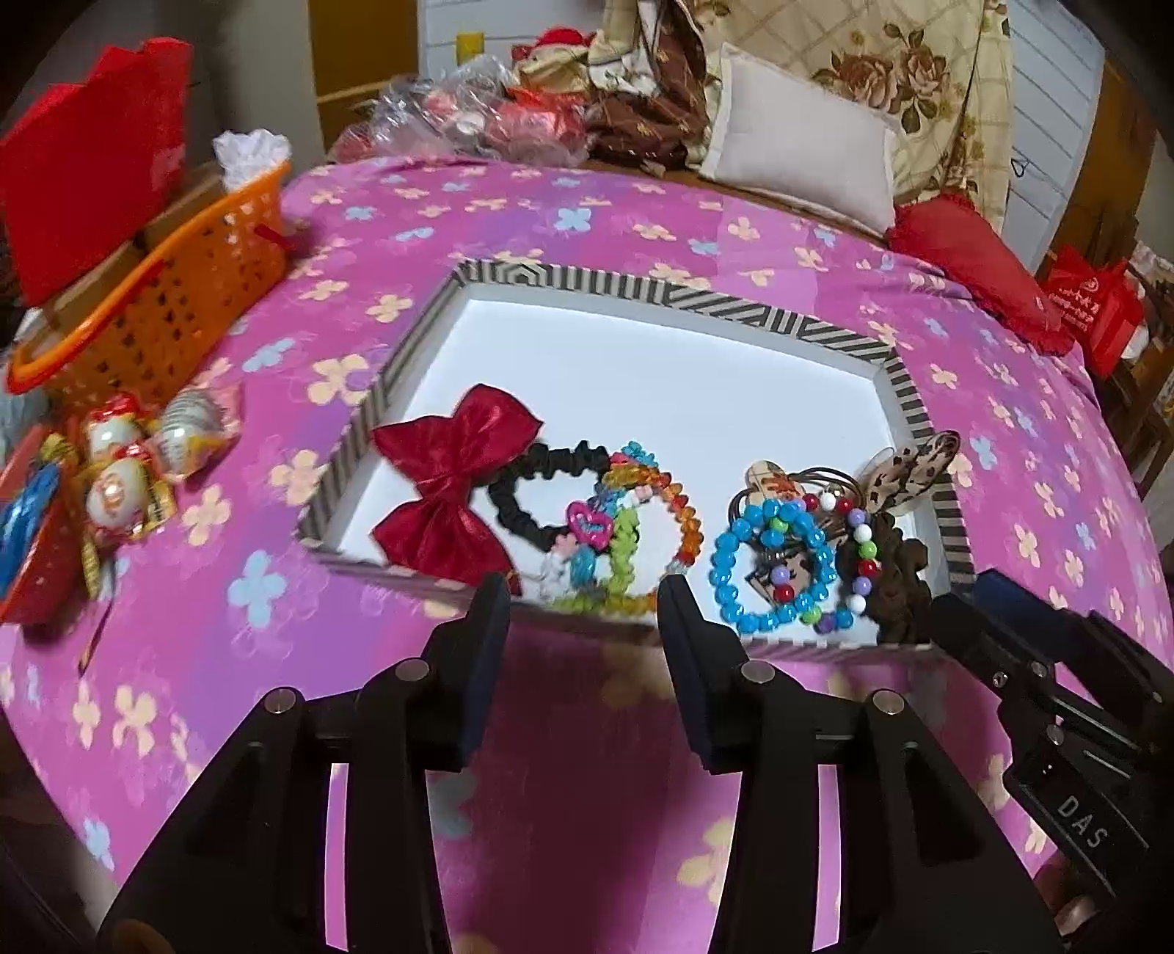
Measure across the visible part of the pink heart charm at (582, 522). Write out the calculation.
Real size: about 2.2 cm
Edges: (566, 513), (610, 538)
Size in pixels = sqrt((610 - 566)^2 + (538 - 513)^2) = 51 px
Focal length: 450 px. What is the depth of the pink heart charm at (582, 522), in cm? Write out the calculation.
Depth = focal length * real size / size in pixels = 450 * 2.2 / 51 = 19.4 cm
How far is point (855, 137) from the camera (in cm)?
57.9
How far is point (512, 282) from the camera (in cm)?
29.5
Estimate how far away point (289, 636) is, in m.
0.171
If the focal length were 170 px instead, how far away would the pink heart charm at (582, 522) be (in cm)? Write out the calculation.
Depth = focal length * real size / size in pixels = 170 * 2.2 / 51 = 7.3 cm
